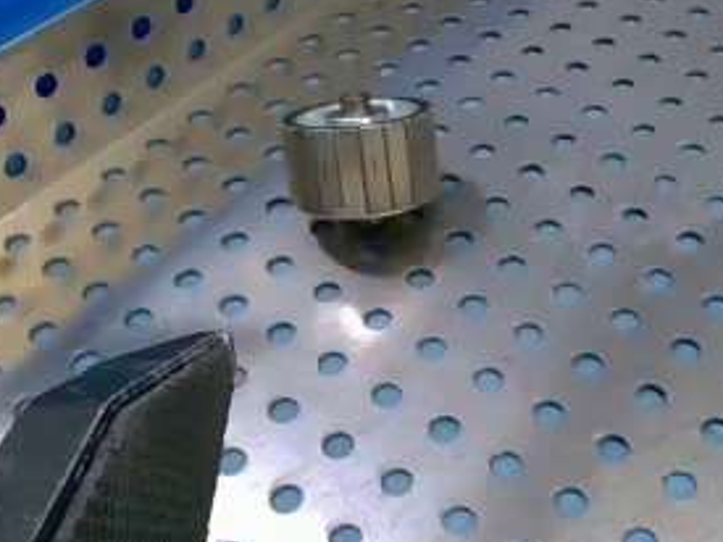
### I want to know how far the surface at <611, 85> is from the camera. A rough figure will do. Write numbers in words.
eleven inches

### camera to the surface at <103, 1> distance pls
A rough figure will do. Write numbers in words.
ten inches

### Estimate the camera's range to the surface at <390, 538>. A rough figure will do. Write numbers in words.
eight inches

